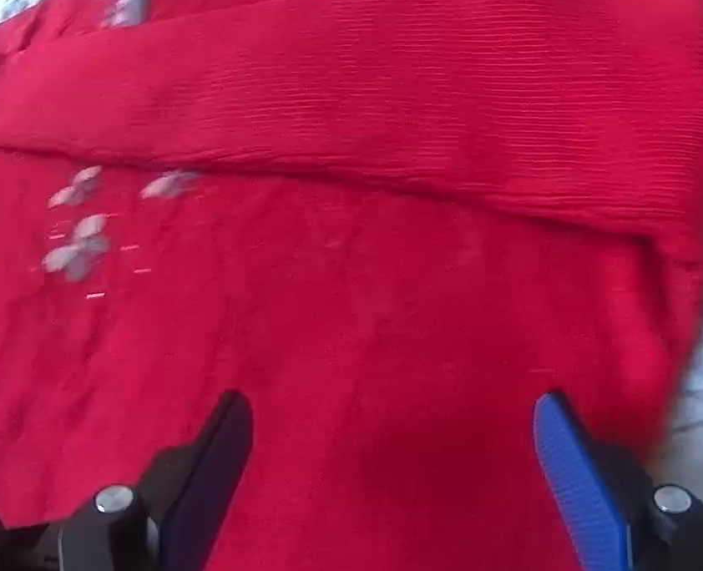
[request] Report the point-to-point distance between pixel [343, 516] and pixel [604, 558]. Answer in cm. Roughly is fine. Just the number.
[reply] 8
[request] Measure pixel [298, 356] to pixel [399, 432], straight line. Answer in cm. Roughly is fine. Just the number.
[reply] 4
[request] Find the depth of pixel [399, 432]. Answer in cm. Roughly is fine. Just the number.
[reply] 14
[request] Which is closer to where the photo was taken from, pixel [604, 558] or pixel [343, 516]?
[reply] pixel [604, 558]
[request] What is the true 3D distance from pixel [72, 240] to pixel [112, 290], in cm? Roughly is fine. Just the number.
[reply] 4
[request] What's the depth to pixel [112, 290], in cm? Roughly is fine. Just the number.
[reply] 18
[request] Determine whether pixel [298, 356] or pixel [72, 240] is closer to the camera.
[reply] pixel [298, 356]
